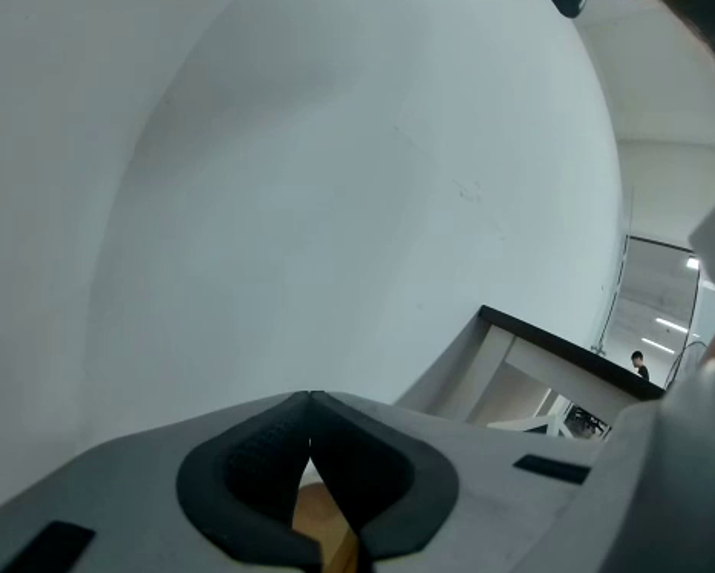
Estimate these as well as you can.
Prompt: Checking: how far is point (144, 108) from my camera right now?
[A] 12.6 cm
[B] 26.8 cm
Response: A

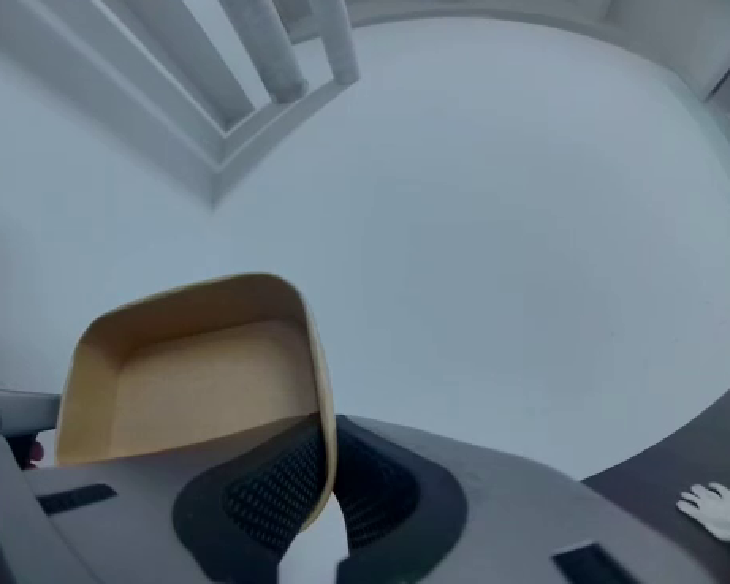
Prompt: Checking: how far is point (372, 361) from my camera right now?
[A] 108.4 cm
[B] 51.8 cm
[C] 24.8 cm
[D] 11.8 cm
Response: B

